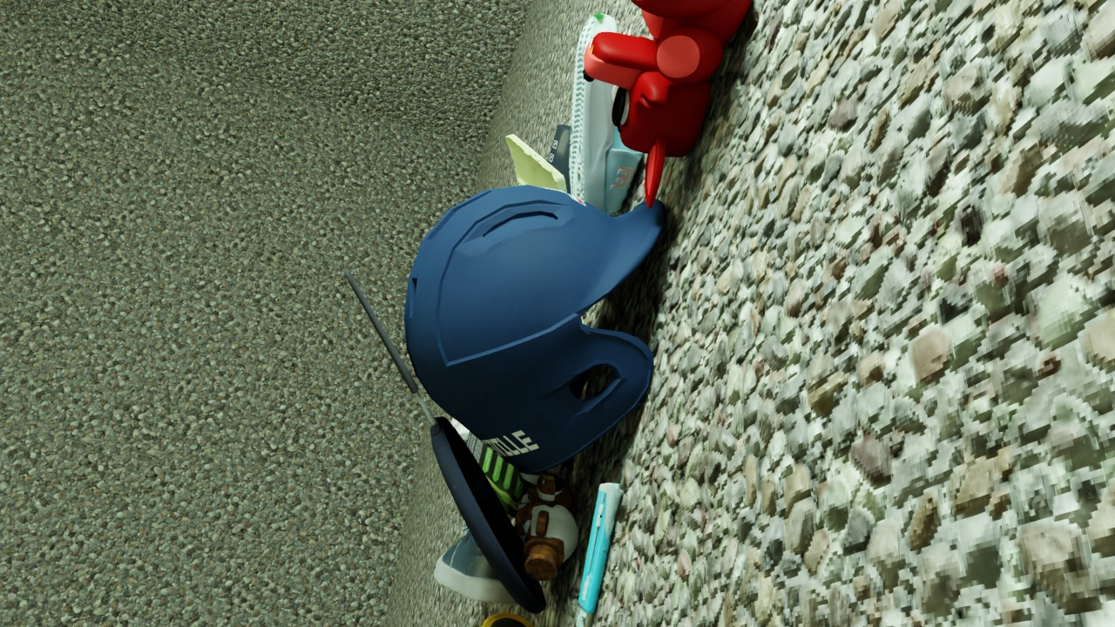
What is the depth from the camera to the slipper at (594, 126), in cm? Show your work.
Opposite edges: (613, 17), (603, 211)
Actual size across the view: about 20.3 cm
Size in pixels = sqrt((613 - 603)^2 + (211 - 17)^2) = 194 px
Focal length: about 800 px
Distance = focal length * actual size / size in pixels = 800 * 20.3 / 194 = 83.7 cm
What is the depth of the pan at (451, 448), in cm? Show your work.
Opposite edges: (352, 275), (529, 611)
Actual size across the view: about 34.2 cm
Size in pixels = sqrt((529 - 352)^2 + (611 - 275)^2) = 380 px
Distance = focal length * actual size / size in pixels = 800 * 34.2 / 380 = 72.0 cm
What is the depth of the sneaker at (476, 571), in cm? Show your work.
Opposite edges: (466, 531), (513, 603)
Actual size across the view: about 10.1 cm
Size in pixels = sqrt((513 - 466)^2 + (603 - 531)^2) = 86 px
Distance = focal length * actual size / size in pixels = 800 * 10.1 / 86 = 94.0 cm
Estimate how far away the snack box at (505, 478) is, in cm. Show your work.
Opposite edges: (464, 435), (537, 482)
Actual size across the view: about 9.4 cm
Size in pixels = sqrt((537 - 464)^2 + (482 - 435)^2) = 87 px
Distance = focal length * actual size / size in pixels = 800 * 9.4 / 87 = 86.4 cm
